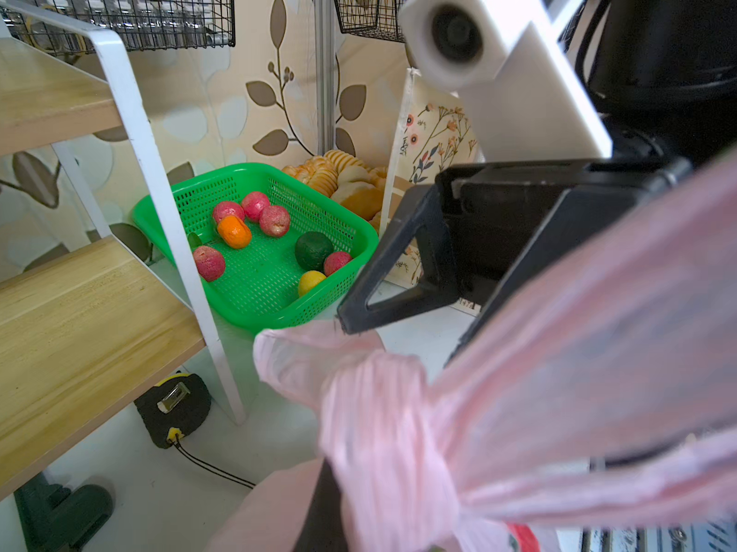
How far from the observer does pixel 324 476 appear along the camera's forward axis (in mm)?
73

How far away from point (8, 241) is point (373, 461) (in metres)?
0.592

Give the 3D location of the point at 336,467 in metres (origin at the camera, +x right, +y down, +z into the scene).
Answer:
(-0.008, 0.043, 0.073)

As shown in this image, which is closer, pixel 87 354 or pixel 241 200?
pixel 87 354

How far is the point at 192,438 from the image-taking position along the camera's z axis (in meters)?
0.348

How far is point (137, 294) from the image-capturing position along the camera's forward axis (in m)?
0.281

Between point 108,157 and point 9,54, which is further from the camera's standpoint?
point 108,157

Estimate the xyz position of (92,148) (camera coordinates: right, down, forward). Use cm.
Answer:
(-40.9, -17.7, 43.5)

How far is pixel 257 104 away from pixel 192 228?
284 millimetres

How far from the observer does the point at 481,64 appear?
10.6 cm

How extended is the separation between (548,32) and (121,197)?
61.4 cm

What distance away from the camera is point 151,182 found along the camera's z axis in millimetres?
169

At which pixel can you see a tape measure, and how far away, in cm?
[172, 410], 33.6 cm

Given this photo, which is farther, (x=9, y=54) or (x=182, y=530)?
(x=182, y=530)

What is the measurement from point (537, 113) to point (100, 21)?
1.292 feet

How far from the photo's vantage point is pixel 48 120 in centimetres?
12.7

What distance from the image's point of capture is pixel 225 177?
60.2 centimetres

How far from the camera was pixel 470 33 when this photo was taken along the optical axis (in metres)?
0.102

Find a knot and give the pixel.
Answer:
(380,421)
